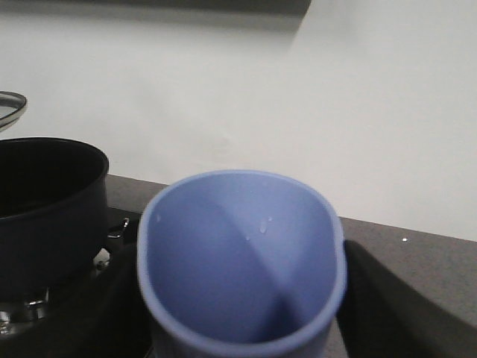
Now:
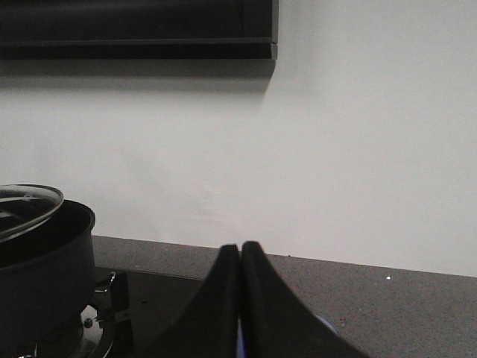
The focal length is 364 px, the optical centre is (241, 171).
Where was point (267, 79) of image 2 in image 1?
[300, 17]
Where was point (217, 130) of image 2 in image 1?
[238, 73]
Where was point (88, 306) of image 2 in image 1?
[101, 250]
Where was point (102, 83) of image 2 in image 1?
[116, 11]
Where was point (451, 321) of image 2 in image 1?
[465, 290]
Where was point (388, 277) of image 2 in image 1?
[404, 239]
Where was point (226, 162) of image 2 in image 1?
[246, 109]
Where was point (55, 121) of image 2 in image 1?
[66, 50]
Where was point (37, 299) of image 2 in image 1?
[49, 246]
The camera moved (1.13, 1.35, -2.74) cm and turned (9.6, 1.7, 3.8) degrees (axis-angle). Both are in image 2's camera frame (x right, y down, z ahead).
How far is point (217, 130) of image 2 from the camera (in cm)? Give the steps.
Same point in image 1: (238, 73)
Lens distortion: small
Corrected for the turn = (238, 73) rotated by (-9.6, -1.7, -3.8) degrees = (223, 137)
Parallax in y = 137 - 130 = 7 px, too small to triangulate
Depth ≈ 56.8 cm
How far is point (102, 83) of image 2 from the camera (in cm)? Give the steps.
Same point in image 1: (116, 11)
Lens distortion: small
Corrected for the turn = (116, 11) rotated by (-9.6, -1.7, -3.8) degrees = (103, 86)
Parallax in y = 86 - 83 = 3 px, too small to triangulate
Depth ≈ 59.0 cm
